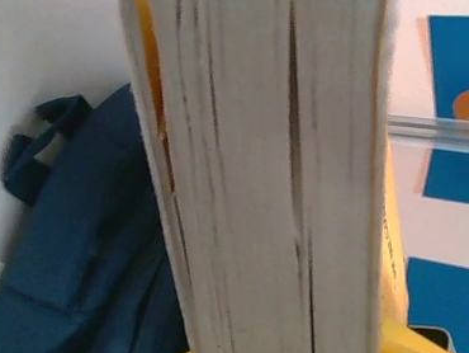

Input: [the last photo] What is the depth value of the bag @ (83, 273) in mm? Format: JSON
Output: {"estimate_mm": 269}
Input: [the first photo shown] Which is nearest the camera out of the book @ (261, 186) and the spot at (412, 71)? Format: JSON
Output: {"estimate": "book @ (261, 186)"}
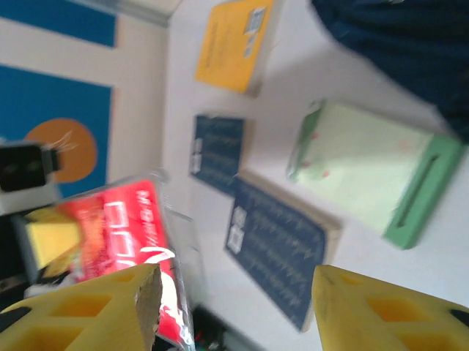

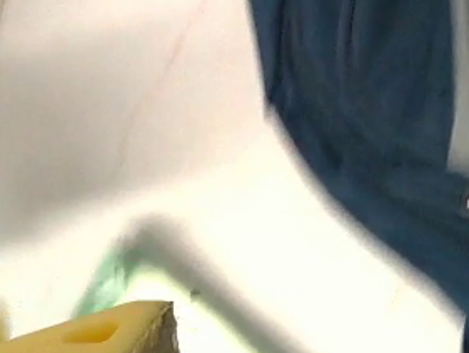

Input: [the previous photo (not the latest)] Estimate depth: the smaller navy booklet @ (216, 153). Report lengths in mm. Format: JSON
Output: {"estimate_mm": 505}
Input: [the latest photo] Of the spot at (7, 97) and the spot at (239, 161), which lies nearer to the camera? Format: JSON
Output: {"estimate": "spot at (239, 161)"}
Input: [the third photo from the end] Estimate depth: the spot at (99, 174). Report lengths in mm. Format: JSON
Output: {"estimate_mm": 269}
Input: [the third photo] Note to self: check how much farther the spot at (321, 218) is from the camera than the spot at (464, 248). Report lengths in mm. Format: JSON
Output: {"estimate_mm": 99}
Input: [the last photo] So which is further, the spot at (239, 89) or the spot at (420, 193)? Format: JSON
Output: {"estimate": "spot at (239, 89)"}
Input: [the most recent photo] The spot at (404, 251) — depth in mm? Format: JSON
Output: {"estimate_mm": 211}
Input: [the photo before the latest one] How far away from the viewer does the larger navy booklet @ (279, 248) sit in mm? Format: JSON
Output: {"estimate_mm": 355}
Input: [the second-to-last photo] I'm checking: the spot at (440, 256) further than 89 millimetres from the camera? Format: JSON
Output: {"estimate": true}
